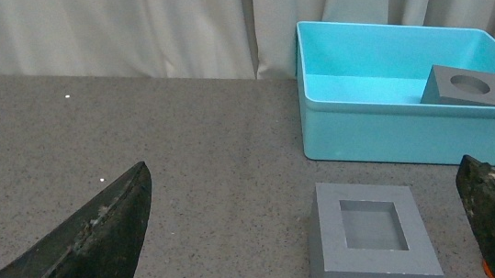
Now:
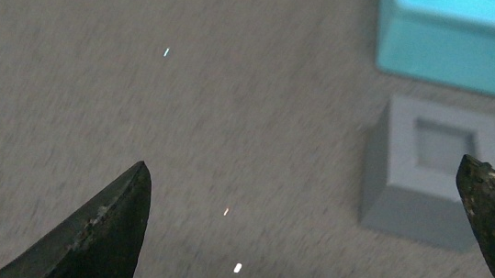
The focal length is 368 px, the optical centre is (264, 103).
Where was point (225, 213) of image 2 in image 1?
out of view
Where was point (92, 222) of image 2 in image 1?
on the gripper
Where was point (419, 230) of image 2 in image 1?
out of view
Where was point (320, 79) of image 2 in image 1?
[255, 179]
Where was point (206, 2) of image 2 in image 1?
[138, 123]
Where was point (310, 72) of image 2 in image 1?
[246, 174]
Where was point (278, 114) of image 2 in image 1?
[220, 221]
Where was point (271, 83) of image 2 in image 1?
[209, 191]
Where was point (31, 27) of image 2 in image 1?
out of view
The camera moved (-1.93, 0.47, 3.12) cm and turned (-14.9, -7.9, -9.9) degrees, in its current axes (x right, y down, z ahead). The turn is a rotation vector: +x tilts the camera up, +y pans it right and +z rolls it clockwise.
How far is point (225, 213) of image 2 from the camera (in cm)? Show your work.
Same point in image 1: out of view, so can't triangulate
Depth ≈ 32.4 cm
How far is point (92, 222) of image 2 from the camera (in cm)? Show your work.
Same point in image 1: it moves with the camera, so can't triangulate
Depth ≈ 7.3 cm
